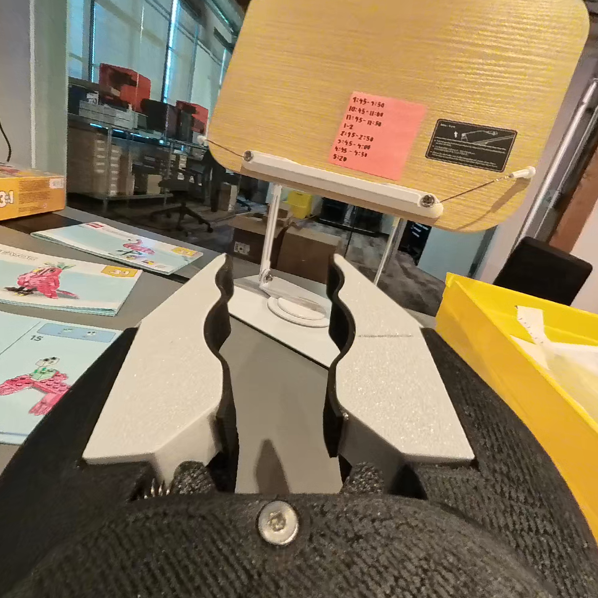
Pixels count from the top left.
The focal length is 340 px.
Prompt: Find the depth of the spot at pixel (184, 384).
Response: I'd say 7.6 cm.

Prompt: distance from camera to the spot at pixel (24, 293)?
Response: It's about 29.7 cm away.

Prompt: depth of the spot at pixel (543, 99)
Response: Looks like 31.1 cm.

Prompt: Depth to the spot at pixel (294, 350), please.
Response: The camera is 33.8 cm from the spot at pixel (294, 350).

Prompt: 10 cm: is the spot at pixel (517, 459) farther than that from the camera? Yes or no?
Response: no

